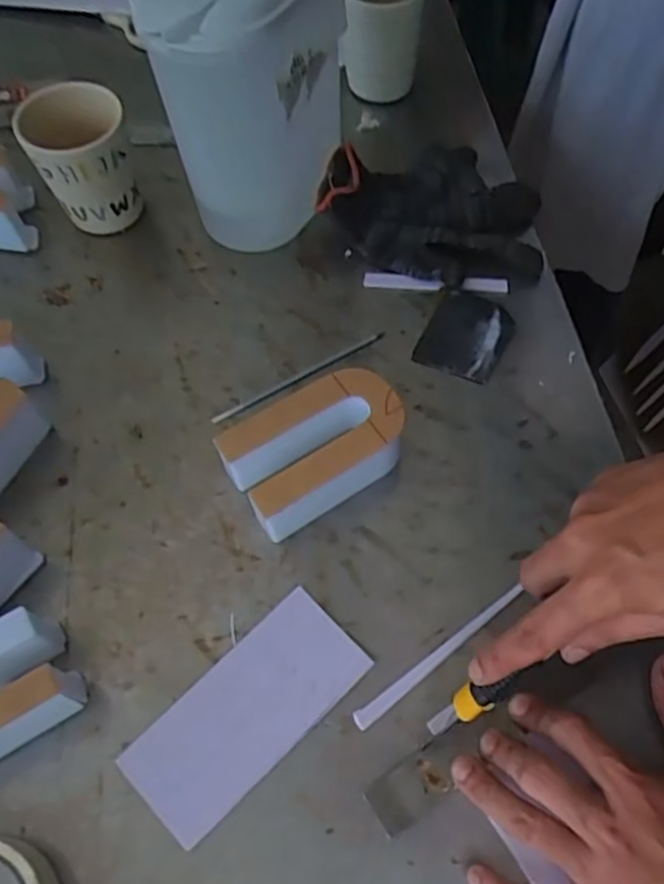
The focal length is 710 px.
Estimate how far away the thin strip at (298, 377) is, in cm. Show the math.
Edges: (212, 423), (383, 334)
Real size ≈ 13.5 cm
Size in the image = sqrt((383 - 212)^2 + (423 - 334)^2) = 193 px
Distance = focal length * real size / size in the image = 710 * 13.5 / 193 = 49.7 cm
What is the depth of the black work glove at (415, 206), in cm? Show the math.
Edges: (316, 208), (538, 212)
Real size ≈ 17.2 cm
Size in the image = sqrt((538 - 316)^2 + (212 - 208)^2) = 222 px
Distance = focal length * real size / size in the image = 710 * 17.2 / 222 = 55.0 cm
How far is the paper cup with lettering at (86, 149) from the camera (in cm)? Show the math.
Edges: (44, 86), (135, 224)
Real size ≈ 12.2 cm
Size in the image = sqrt((135 - 44)^2 + (224 - 86)^2) = 165 px
Distance = focal length * real size / size in the image = 710 * 12.2 / 165 = 52.5 cm
